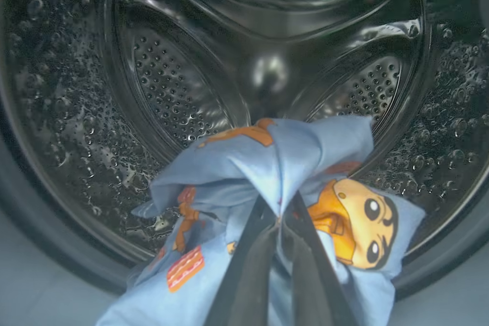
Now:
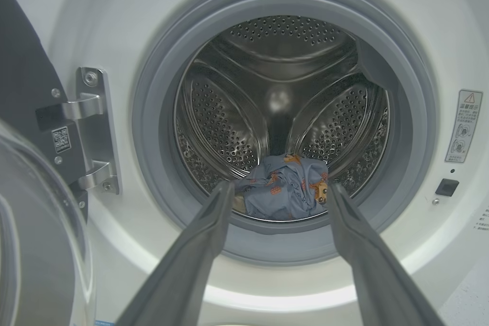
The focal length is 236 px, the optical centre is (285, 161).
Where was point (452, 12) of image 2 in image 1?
out of view
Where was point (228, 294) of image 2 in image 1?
out of view
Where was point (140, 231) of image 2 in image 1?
out of view
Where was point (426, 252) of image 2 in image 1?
out of view
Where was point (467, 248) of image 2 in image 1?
out of view
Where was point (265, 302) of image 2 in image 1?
out of view
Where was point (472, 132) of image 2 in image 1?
out of view
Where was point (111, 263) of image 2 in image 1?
out of view
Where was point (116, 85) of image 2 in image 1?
out of view
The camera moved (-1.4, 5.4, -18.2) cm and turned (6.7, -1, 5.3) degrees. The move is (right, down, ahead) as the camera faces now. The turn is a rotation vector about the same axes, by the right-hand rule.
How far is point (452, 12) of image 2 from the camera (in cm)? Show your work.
In image 1: out of view, so can't triangulate
Depth: about 19.8 cm
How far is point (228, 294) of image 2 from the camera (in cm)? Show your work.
In image 1: out of view, so can't triangulate
Depth: about 36.8 cm
